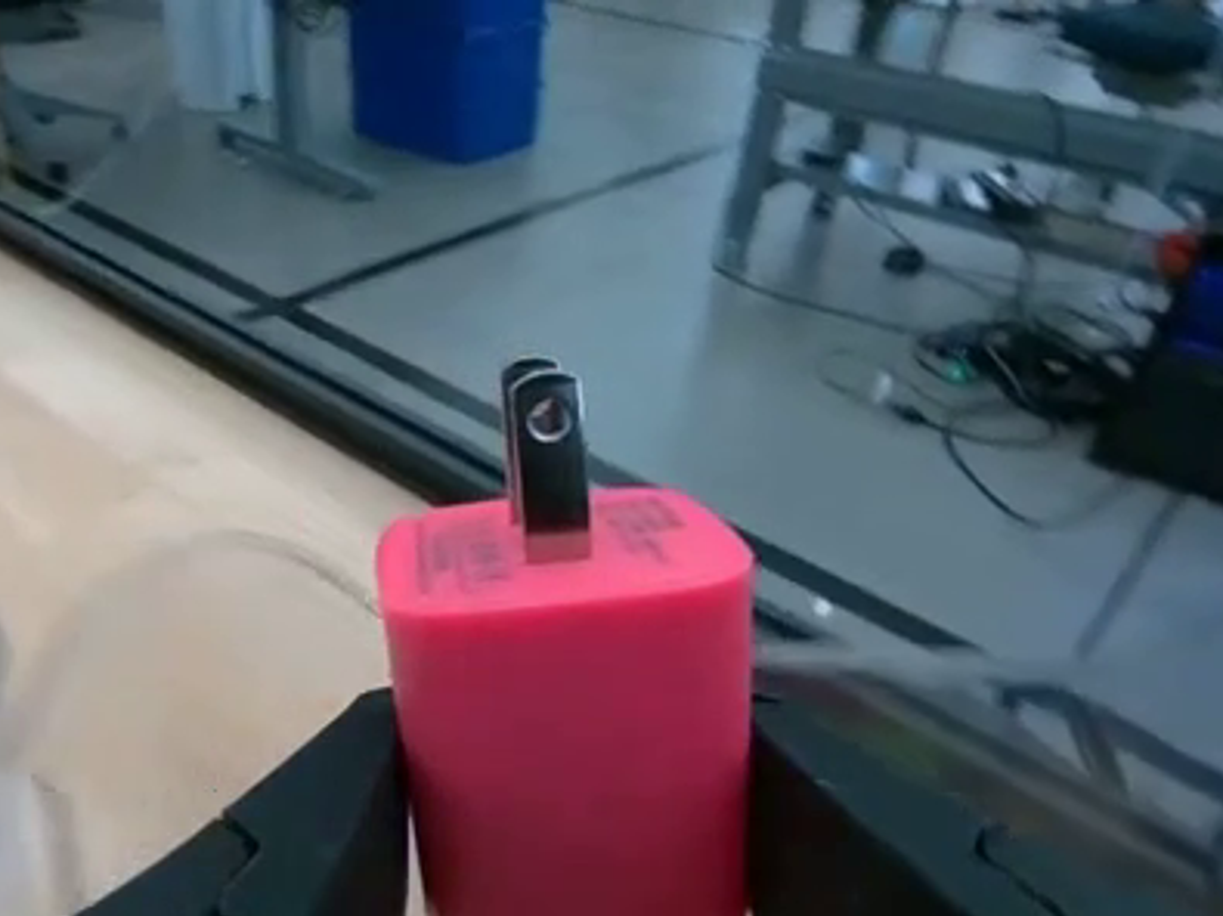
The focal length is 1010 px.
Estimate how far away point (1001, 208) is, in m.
2.401
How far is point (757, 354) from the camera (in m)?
2.289
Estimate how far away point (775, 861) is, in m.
0.088
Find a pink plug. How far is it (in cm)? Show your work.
Pixel: (565, 719)
Edge pixels: (391, 666), (750, 666)
Span in pixels = 750 - 391 = 359 px
Physical span ~ 3.1 cm
Depth = focal length * physical span / span in pixels = 1010 * 3.1 / 359 = 8.7 cm
